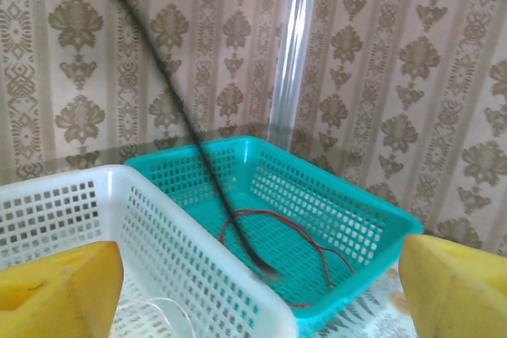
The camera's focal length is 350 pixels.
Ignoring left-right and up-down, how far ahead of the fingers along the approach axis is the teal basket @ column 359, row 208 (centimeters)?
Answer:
33.5 centimeters
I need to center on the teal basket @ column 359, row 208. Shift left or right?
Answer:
right
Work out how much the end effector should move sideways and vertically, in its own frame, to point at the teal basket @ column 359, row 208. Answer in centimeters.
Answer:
right by 14.9 centimeters and down by 25.5 centimeters
